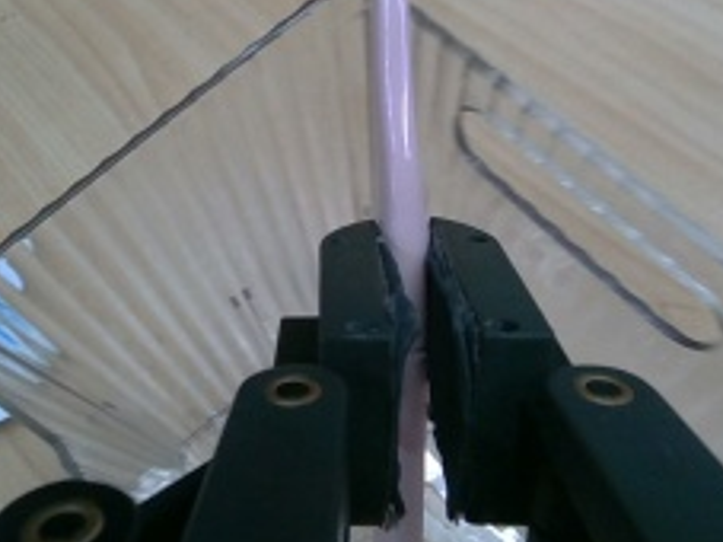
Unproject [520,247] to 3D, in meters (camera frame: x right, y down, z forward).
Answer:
(0.051, -0.008, 0.223)

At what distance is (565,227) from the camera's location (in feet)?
0.739

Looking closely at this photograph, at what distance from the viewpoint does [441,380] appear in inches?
3.55

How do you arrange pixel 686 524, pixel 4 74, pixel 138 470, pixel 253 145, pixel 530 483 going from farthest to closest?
pixel 4 74
pixel 253 145
pixel 138 470
pixel 530 483
pixel 686 524

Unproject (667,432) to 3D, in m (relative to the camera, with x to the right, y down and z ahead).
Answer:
(0.029, 0.015, 0.066)

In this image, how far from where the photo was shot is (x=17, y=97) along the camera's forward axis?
0.859 ft

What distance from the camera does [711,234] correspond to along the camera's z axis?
0.723 feet

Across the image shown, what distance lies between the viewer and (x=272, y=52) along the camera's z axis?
263mm

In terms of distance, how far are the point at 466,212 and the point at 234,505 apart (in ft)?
0.596

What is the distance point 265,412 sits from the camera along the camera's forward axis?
0.069 metres

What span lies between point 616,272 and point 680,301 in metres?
0.020

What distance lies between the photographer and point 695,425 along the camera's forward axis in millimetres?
196

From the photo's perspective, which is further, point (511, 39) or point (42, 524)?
point (511, 39)

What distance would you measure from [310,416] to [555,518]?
2.8cm

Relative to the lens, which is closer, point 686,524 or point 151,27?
point 686,524

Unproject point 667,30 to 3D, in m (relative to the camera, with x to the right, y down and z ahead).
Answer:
(0.115, -0.091, 0.258)

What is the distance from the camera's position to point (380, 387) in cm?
8.0

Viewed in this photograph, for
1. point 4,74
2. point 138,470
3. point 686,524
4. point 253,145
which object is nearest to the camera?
point 686,524

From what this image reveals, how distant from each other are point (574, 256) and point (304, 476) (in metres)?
0.177

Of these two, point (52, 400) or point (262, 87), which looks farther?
point (262, 87)

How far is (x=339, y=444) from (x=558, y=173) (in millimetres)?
188

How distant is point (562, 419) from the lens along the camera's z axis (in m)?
0.069
